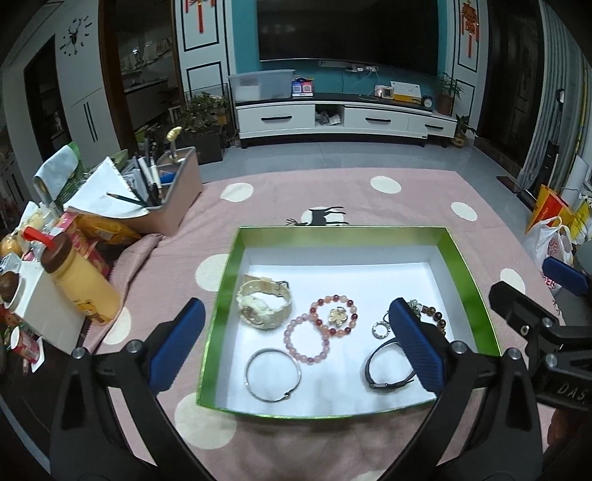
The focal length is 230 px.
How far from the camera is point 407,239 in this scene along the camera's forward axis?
0.898 ft

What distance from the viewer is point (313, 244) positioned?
0.930 ft

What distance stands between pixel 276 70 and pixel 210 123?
0.697m

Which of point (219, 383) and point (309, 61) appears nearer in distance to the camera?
point (219, 383)

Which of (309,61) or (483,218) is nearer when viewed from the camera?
(483,218)

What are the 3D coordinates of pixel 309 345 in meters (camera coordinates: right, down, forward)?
(0.014, 0.123, 0.230)

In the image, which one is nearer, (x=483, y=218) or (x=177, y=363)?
(x=177, y=363)

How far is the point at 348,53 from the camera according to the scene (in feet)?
4.683

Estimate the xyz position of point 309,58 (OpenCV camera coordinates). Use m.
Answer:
(0.107, -1.456, 1.463)

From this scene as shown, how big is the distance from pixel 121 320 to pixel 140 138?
295.6 centimetres

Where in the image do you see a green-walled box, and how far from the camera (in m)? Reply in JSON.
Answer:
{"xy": [458, 259], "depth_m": 0.226}

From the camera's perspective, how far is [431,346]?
2.61 inches

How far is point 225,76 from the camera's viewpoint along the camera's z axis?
152.7cm

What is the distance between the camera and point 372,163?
1.494m

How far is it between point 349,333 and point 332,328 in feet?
0.071

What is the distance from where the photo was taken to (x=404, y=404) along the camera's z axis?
168 mm

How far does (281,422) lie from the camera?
16.8 cm

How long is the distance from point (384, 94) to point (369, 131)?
0.454m
